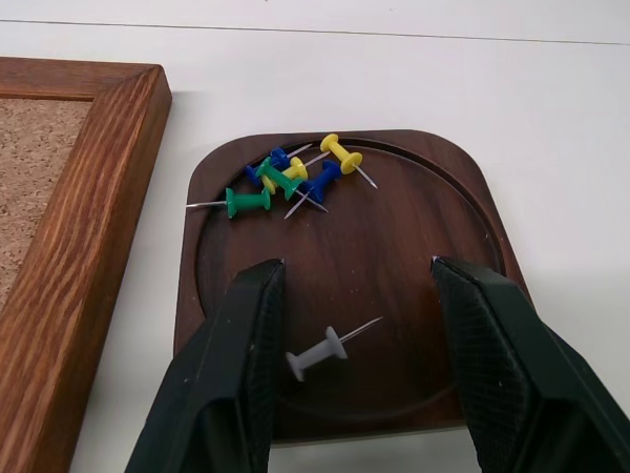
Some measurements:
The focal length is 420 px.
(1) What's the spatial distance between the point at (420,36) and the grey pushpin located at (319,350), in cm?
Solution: 16.2 centimetres
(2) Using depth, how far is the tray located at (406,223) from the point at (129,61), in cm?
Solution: 13.0 centimetres
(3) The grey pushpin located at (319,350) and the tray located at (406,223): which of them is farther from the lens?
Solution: the tray
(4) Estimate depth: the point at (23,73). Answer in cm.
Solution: 13.9 centimetres
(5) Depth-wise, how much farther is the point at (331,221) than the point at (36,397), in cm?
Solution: 3.7 centimetres
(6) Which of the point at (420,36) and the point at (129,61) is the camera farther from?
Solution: the point at (420,36)
